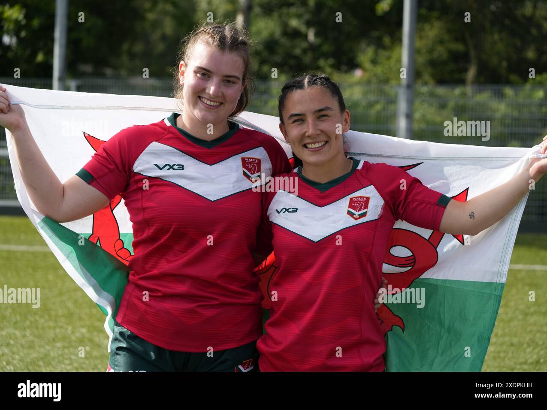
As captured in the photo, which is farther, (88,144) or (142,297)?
(88,144)

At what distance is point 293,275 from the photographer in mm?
2773

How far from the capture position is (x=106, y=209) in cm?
344

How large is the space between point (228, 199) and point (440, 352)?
1.43 m

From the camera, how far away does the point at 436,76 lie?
84.1 feet

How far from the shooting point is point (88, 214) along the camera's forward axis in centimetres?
287

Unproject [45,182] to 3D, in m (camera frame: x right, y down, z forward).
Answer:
(-1.01, -0.10, 2.73)

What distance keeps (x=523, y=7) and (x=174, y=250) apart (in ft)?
76.8

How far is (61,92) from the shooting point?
348 cm

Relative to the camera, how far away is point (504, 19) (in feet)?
73.7

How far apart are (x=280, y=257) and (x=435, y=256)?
1.01 meters

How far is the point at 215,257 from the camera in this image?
9.01 ft

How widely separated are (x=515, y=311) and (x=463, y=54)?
21100 mm

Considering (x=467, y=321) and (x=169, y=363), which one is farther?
(x=467, y=321)

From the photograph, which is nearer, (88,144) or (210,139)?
(210,139)

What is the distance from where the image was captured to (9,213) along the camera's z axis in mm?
13585

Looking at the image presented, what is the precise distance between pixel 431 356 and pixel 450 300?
32 cm

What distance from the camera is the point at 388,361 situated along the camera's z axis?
3.07 meters

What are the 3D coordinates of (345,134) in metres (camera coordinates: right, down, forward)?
(0.40, -0.40, 3.43)

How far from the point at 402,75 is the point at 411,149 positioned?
26.5 feet

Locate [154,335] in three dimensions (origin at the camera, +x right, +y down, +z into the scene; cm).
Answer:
(-53, 58, 274)
